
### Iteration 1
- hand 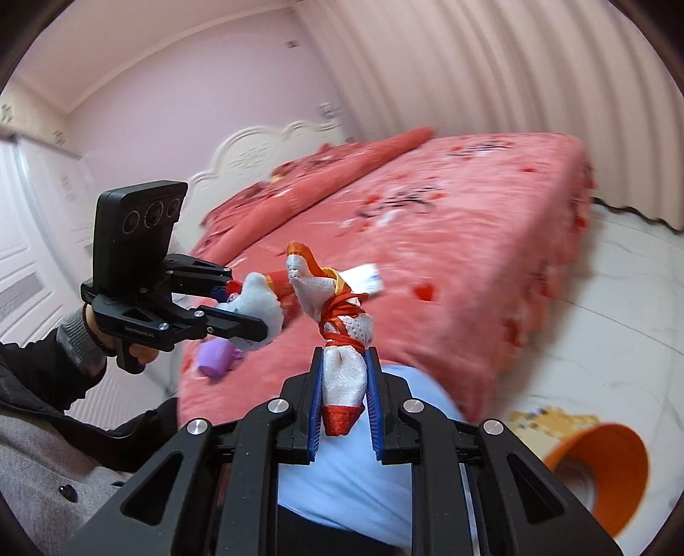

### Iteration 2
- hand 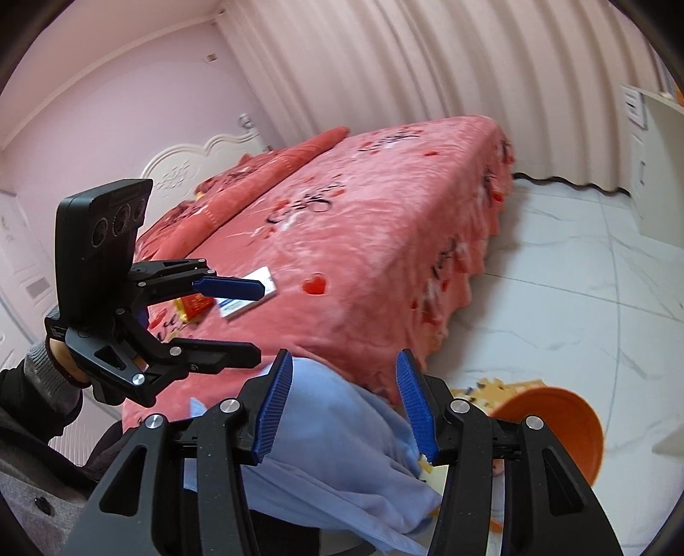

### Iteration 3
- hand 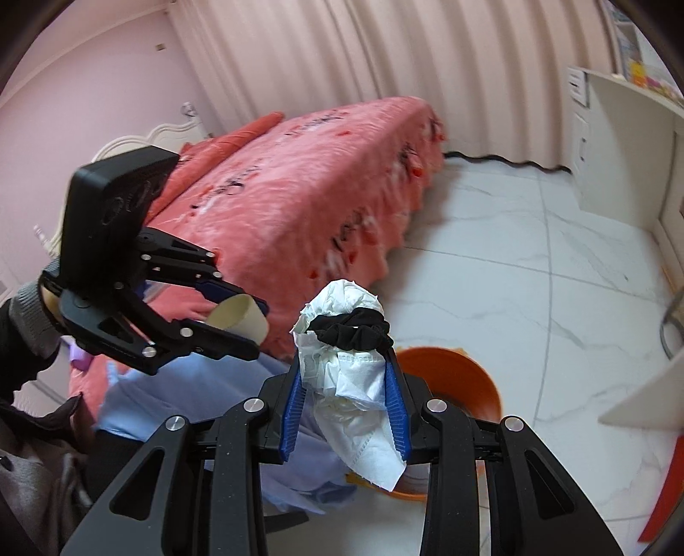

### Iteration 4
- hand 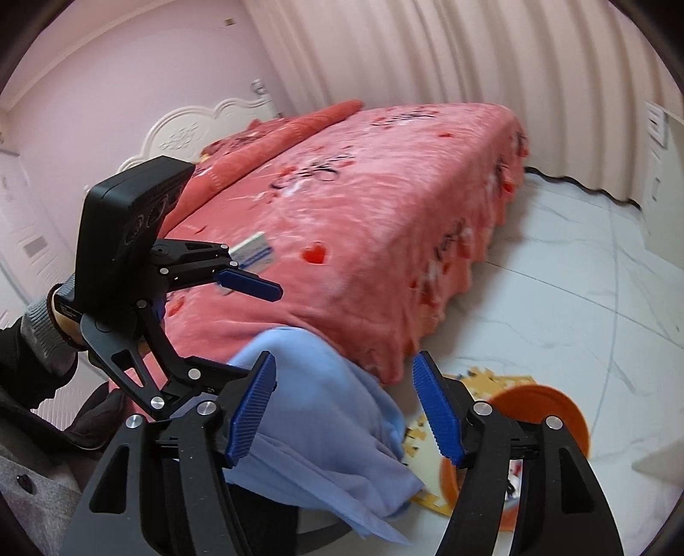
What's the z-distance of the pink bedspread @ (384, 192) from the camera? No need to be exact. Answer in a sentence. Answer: The scene depth at the pink bedspread @ (384, 192) is 49 cm.
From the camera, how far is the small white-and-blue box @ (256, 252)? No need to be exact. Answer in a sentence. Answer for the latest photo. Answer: From the look of it, the small white-and-blue box @ (256, 252) is 41 cm from the camera.
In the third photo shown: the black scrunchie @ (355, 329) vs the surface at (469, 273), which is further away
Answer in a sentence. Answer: Between the black scrunchie @ (355, 329) and the surface at (469, 273), the greater distance from the camera belongs to the surface at (469, 273).
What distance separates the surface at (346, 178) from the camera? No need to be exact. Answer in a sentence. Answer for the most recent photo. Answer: In camera coordinates, the surface at (346, 178) has a depth of 61 cm.
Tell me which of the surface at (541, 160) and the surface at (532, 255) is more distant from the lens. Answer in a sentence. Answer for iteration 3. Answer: Measured from the camera, the farther of the surface at (541, 160) and the surface at (532, 255) is the surface at (541, 160).
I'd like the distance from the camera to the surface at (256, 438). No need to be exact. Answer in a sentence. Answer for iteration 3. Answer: The distance from the camera to the surface at (256, 438) is 7 cm.
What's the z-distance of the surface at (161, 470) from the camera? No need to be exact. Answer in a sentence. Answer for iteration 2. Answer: The distance from the camera to the surface at (161, 470) is 5 cm.
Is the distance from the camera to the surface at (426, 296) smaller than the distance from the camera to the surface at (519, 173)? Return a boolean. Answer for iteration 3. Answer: true
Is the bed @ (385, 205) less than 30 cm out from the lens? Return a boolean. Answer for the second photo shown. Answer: false
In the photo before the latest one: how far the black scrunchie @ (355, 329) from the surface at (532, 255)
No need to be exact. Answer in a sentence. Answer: A straight line from the black scrunchie @ (355, 329) to the surface at (532, 255) would be 104 cm long.
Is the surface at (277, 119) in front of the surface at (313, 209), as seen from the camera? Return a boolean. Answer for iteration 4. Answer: false
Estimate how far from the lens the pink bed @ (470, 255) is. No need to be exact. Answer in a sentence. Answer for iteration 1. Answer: The camera is separated from the pink bed @ (470, 255) by 43 cm.
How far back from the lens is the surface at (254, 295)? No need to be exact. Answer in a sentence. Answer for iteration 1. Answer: The surface at (254, 295) sits 18 cm from the camera.
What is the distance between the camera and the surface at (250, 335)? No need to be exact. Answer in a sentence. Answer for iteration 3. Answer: From the lens, the surface at (250, 335) is about 18 cm away.
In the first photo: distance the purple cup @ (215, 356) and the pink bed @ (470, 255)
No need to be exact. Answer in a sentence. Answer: The segment joining the purple cup @ (215, 356) and the pink bed @ (470, 255) has a length of 49 cm.
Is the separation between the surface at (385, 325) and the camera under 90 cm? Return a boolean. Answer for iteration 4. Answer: true
